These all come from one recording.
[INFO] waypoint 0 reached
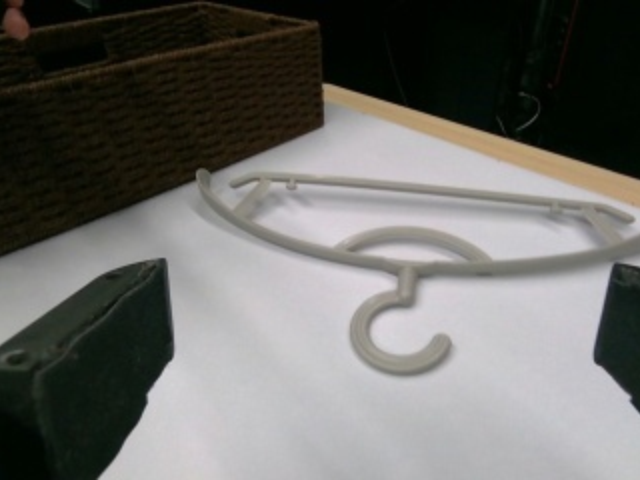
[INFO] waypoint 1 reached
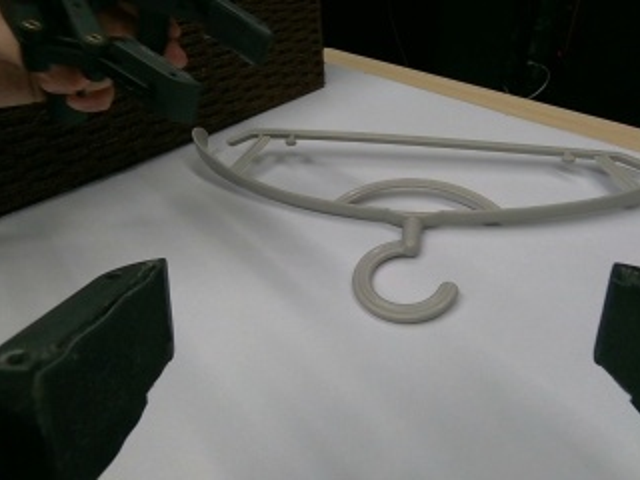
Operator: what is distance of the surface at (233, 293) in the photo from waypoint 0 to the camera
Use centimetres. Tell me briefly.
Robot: Its depth is about 32.4 centimeters.
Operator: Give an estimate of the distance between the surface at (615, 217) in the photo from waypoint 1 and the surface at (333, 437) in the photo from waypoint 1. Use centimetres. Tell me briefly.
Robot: My estimate is 24.8 centimeters.
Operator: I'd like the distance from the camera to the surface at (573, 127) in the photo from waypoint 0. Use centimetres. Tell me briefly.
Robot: Depth: 144.8 centimeters.
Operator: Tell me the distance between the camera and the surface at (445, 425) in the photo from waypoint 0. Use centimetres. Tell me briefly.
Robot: I'd estimate 22.9 centimeters.
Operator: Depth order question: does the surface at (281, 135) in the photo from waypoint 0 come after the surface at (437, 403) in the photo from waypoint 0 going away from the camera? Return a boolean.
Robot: true
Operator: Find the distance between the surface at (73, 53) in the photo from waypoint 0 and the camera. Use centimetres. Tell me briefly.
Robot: Approximately 58.0 centimeters.
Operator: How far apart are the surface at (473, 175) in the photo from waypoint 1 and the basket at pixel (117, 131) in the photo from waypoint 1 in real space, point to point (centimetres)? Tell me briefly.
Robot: Around 31.1 centimeters.
